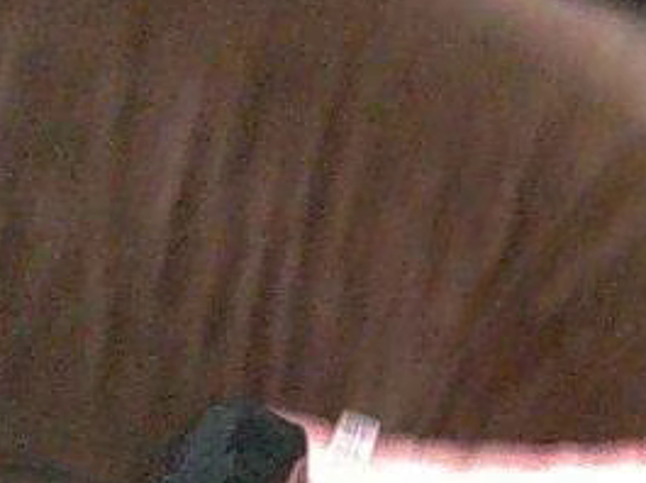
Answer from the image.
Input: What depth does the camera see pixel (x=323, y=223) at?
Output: Approximately 0.523m.
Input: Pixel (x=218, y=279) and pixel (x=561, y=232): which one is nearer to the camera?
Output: Pixel (x=561, y=232).
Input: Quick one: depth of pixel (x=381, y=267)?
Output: Approximately 0.511m.
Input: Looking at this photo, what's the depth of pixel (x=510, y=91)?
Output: Approximately 0.500m.
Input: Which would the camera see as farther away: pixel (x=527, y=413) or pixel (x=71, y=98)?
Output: Pixel (x=71, y=98).
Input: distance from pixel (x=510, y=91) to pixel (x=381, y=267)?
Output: Approximately 0.109m.
